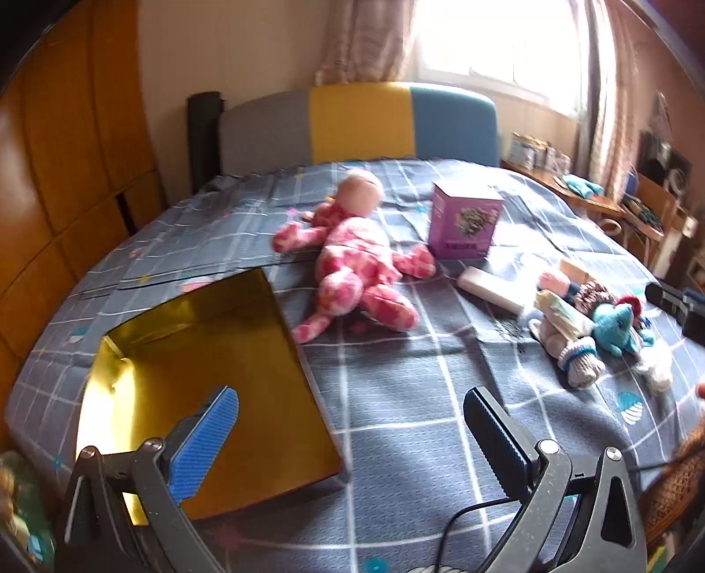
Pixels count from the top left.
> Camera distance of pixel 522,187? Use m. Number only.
0.640
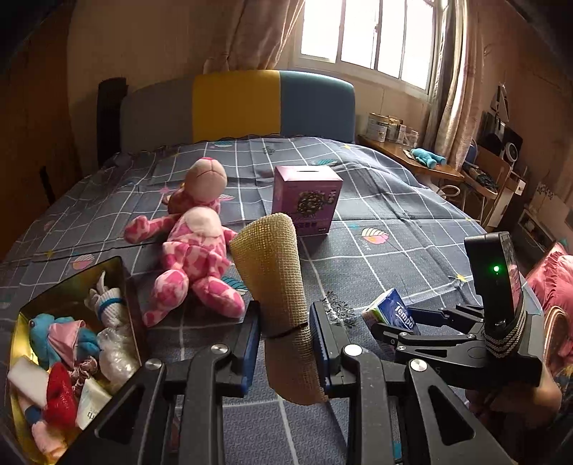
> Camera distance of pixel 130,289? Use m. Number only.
0.241
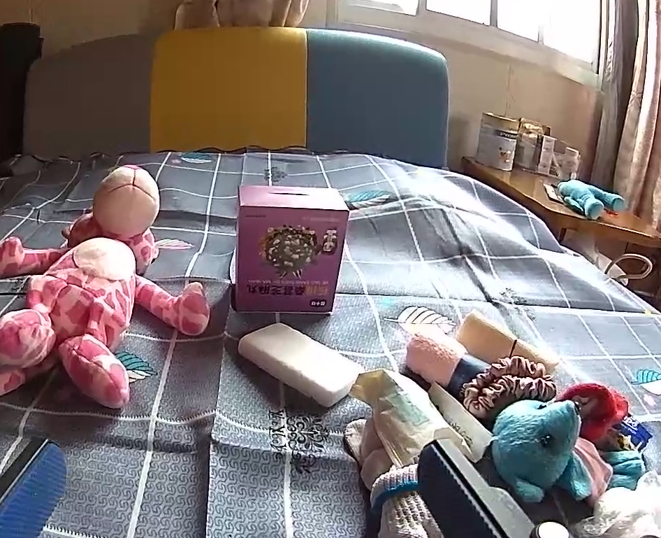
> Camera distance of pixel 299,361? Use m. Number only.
0.344
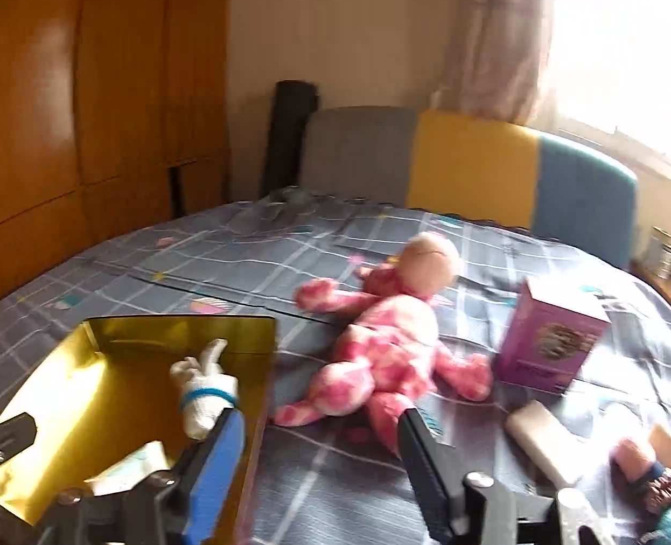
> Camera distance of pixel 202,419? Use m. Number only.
0.227
